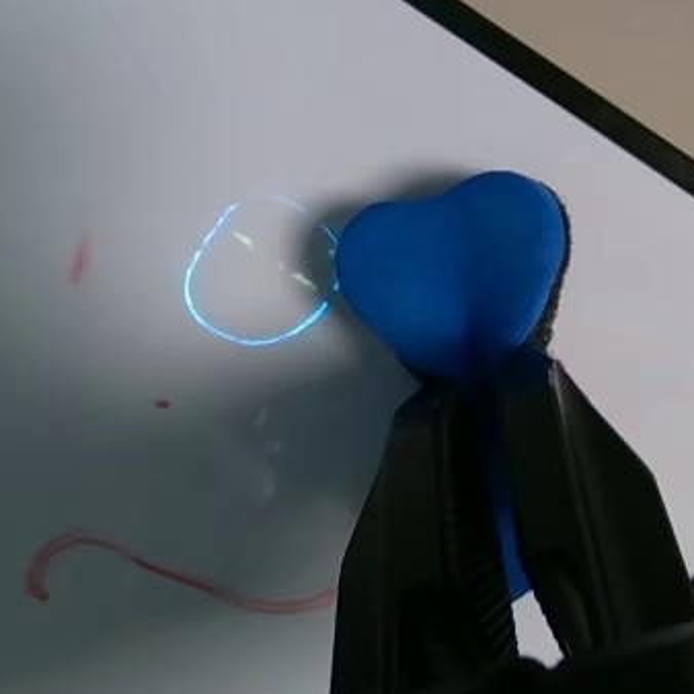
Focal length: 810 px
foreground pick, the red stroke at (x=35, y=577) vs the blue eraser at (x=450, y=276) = the blue eraser
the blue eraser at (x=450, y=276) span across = 4 cm
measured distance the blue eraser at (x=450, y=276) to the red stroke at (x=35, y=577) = 11 cm
